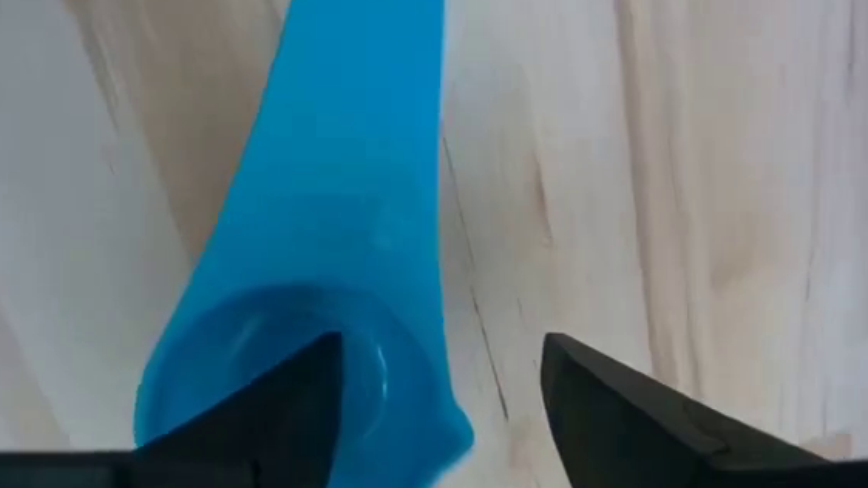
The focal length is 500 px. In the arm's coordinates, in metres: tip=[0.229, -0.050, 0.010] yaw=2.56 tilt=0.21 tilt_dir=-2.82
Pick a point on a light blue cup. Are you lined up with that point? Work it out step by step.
Light blue cup: pixel (314, 283)
Where the gripper would land: (443, 356)
Gap right in the picture ~ -0.027 m
Gap up in the picture ~ 0.018 m
Picture right, in the arm's axes = (cos(yaw), sin(yaw)) = (cos(2.56), sin(2.56)) = (-0.836, 0.549)
Picture up, in the arm's axes = (-sin(yaw), cos(yaw)) = (-0.549, -0.836)
Move = gap right * picture right + gap up * picture up = -0.027 * (-0.836, 0.549) + 0.018 * (-0.549, -0.836) = (0.013, -0.030) m
Target = tip + move = (0.229, -0.050) + (0.013, -0.030) = (0.242, -0.080) m
Length of the move = sqrt(0.013**2 + (-0.030)**2) = 0.033 m
Lined up (within 0.02 m)? 0.033 >= 0.02, so no
